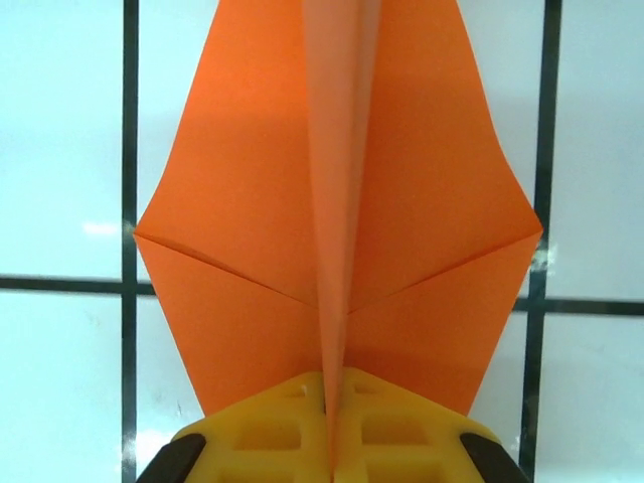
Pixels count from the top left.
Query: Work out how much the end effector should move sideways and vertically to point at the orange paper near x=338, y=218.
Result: Right by 0.2 cm, up by 3.6 cm.
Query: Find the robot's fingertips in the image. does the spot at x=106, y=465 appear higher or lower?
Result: Lower.
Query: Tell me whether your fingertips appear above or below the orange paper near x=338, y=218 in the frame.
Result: Below.
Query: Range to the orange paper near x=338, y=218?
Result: 9.4 cm.
